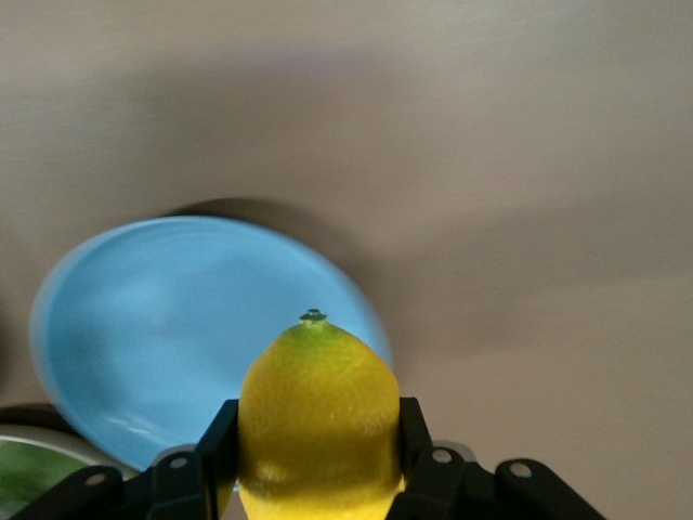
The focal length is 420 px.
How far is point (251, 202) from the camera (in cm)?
22.4
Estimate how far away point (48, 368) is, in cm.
24.1
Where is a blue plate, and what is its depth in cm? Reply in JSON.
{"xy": [155, 316], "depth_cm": 24.6}
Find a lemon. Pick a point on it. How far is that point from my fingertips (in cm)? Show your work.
Where the fingertips would meet: at (321, 414), depth ≈ 16.4 cm
Lemon: at (318, 403), depth ≈ 12.1 cm
Forward = object depth - fingertip depth = 12.1 - 16.4 = -4.3 cm
Right of the fingertips ≈ 0.2 cm
Down from the fingertips ≈ -1.9 cm
Straight-line distance = sqrt(forward^2 + right^2 + down^2) = sqrt((-4.3)^2 + 0.2^2 + (-1.9)^2) = 4.7 cm
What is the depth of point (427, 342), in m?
0.26
